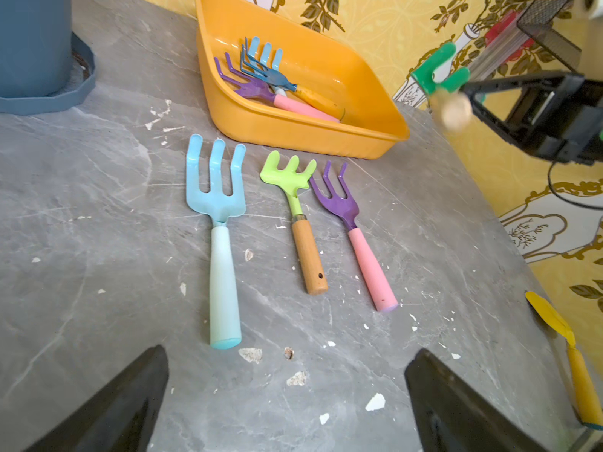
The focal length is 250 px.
sensor-to-point x=224, y=324 distance	8.0 inches.
greater camera distance (point x=241, y=84, point x=264, y=371)	Point x=241, y=84.
distant one of point x=448, y=342, point x=44, y=63	Point x=448, y=342.
camera range to point x=561, y=401	16.6 inches.
